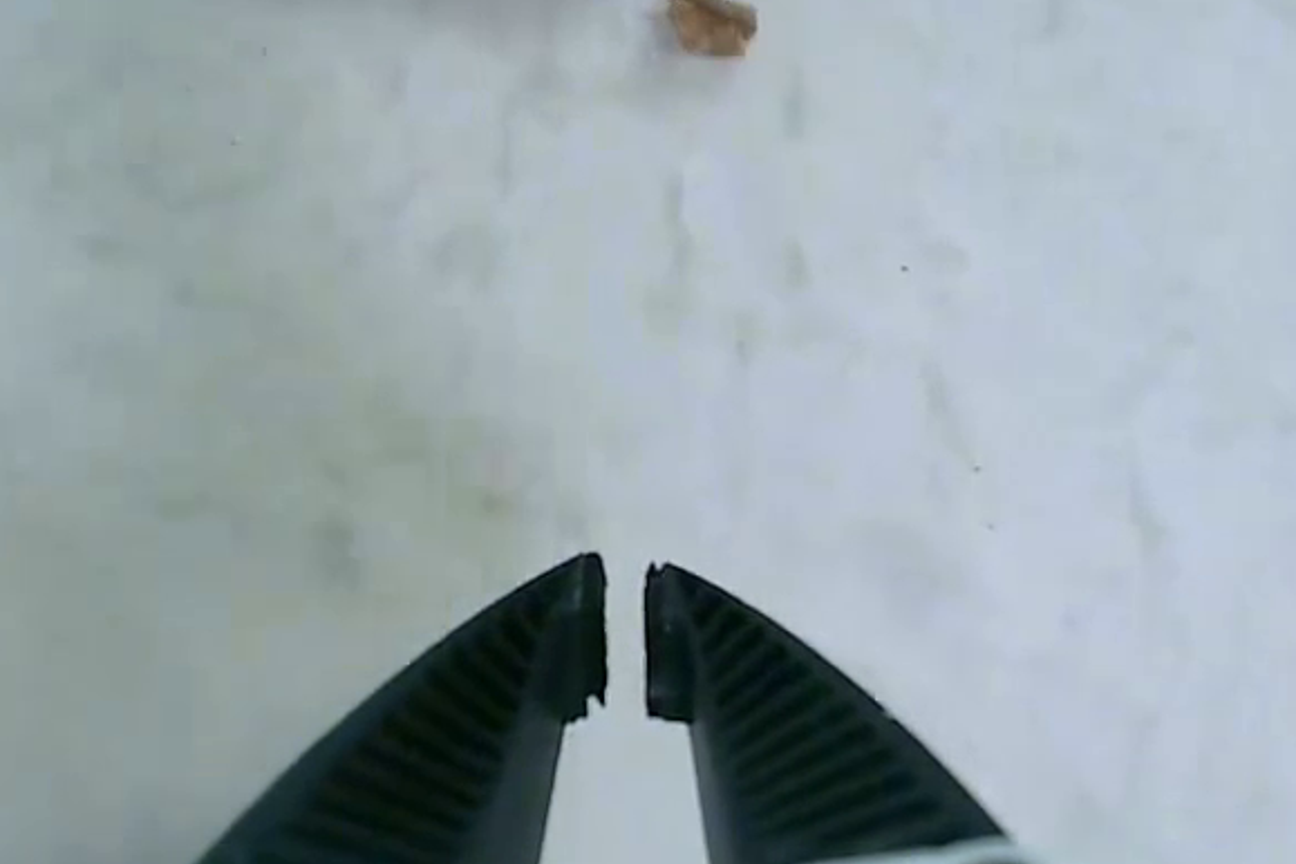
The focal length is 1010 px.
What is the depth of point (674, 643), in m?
0.118
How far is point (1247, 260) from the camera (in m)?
0.202
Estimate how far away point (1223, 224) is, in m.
0.203
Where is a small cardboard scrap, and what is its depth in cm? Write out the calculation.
Location: (706, 19)
Endpoints: (667, 11), (750, 39)
Size in pixels = sqrt((750 - 667)**2 + (39 - 11)**2) = 88 px
True size ~ 1.8 cm
Depth = focal length * true size / size in pixels = 1010 * 1.8 / 88 = 20.7 cm
